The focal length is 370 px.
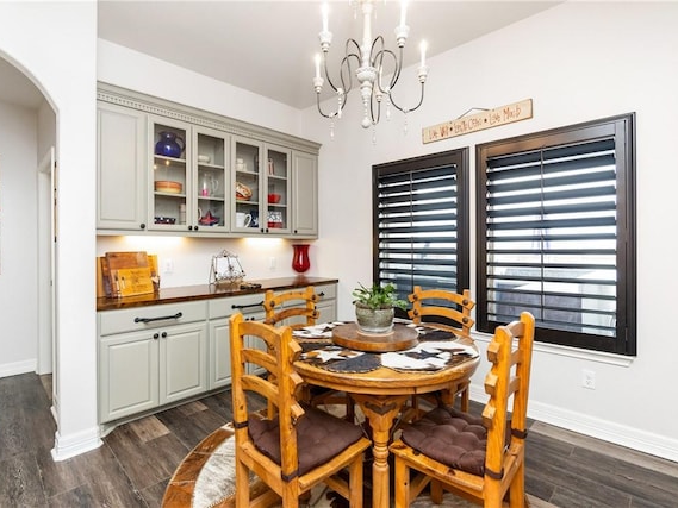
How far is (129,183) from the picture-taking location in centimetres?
280

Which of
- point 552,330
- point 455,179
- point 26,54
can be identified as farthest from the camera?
point 455,179

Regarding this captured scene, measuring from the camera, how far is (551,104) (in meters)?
2.69

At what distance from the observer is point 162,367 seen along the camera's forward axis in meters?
2.72

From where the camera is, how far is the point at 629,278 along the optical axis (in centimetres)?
238

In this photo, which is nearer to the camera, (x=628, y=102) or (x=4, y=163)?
(x=628, y=102)

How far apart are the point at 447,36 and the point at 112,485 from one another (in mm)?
3819

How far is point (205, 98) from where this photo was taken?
3.60 meters

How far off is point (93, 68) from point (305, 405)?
8.19 ft

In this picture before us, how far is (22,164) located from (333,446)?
4.22m

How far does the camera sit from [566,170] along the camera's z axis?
2.60 m

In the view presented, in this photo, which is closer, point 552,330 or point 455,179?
point 552,330

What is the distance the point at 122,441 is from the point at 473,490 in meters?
2.21

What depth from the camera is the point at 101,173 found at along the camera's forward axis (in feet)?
8.71

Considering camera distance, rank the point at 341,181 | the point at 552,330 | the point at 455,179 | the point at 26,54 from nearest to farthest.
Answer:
the point at 26,54 → the point at 552,330 → the point at 455,179 → the point at 341,181

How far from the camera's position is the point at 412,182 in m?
3.42

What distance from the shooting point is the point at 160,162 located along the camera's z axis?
10.1 ft

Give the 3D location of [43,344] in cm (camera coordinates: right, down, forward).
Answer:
(-298, 91, 362)

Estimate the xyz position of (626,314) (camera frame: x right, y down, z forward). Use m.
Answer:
(1.83, 0.39, 2.40)

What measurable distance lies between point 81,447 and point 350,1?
10.3ft

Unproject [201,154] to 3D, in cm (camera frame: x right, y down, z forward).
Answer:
(-127, -93, 337)

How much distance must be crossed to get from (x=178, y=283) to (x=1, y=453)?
1.66 m

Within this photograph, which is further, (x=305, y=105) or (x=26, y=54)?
(x=305, y=105)
